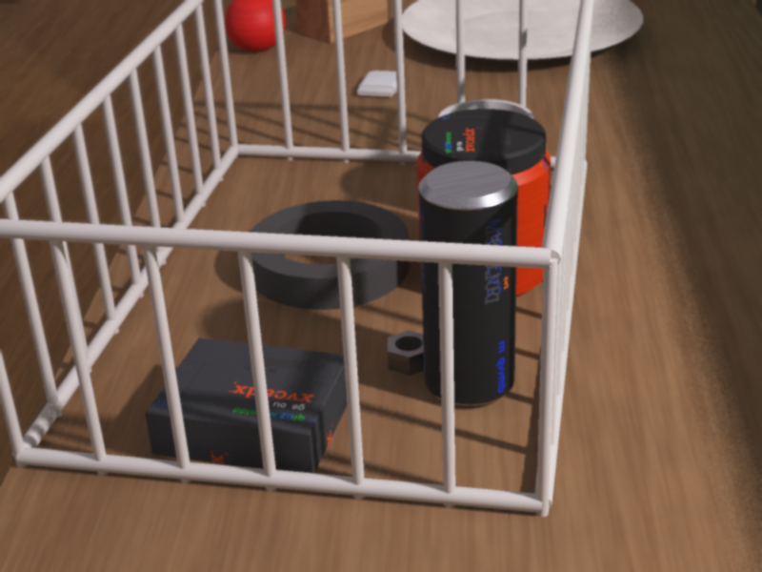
| sensor-to-plate at 502,26 distance (millimetres) | 1247 |
| camera range to the spot at pixel 470,389 (millimetres) | 680 |
| closest to lens, the nut at 406,353 or the plug at 378,84 | nut |
| deeper of the spot at pixel 450,184 and the spot at pixel 539,113 | spot at pixel 539,113 |
| lens-to-spot at pixel 436,506 distance (millimetres) | 620 |
| Distance (the nut at 406,353, the plate at 502,26) (millimetres) | 622 |
